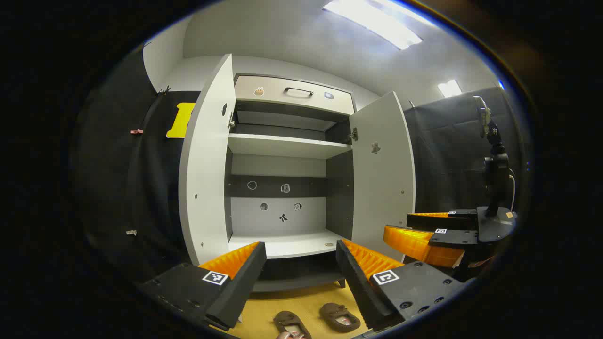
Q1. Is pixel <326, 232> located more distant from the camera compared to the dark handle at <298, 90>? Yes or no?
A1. yes

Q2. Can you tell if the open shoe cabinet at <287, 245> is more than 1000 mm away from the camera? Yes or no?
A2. no

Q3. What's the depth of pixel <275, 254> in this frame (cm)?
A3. 46

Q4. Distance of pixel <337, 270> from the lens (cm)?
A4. 58

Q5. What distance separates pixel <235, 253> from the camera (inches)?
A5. 4

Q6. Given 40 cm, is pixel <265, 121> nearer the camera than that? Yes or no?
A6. no

